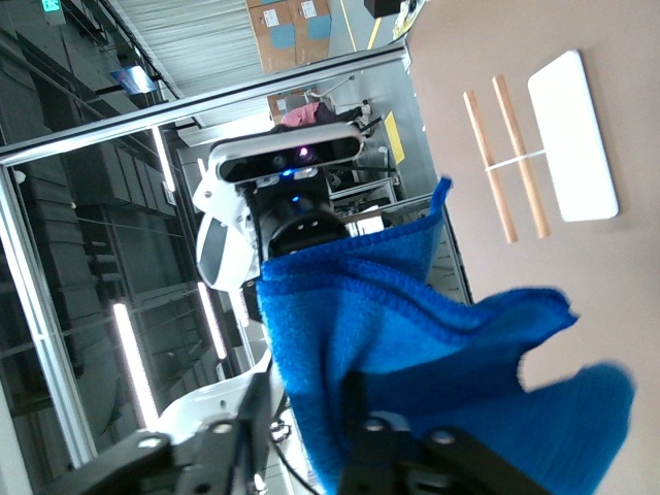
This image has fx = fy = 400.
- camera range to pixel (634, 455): 65.9 cm
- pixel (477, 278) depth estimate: 108.5 cm
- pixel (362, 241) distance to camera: 14.9 cm
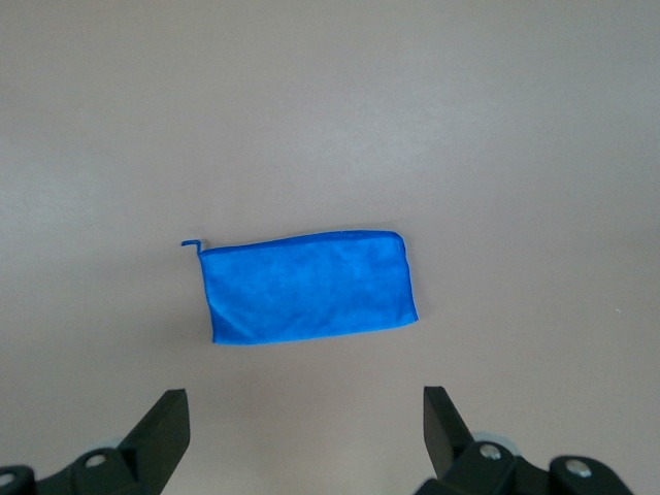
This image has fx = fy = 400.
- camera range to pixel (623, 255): 57.1 cm
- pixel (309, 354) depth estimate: 59.0 cm
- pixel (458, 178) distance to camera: 55.2 cm
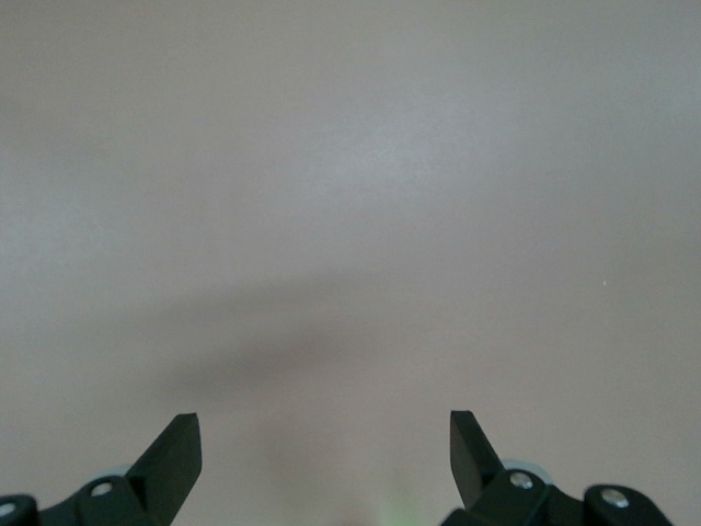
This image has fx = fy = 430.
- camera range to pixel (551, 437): 68.2 cm
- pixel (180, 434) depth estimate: 13.4 cm
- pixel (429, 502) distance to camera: 69.1 cm
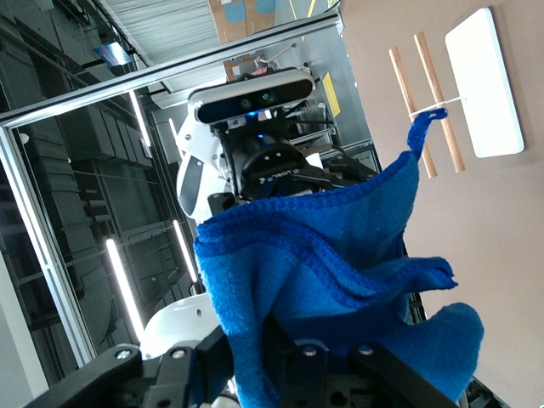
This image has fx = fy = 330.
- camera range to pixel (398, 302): 13.9 cm
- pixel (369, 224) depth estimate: 13.5 cm
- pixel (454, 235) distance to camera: 82.2 cm
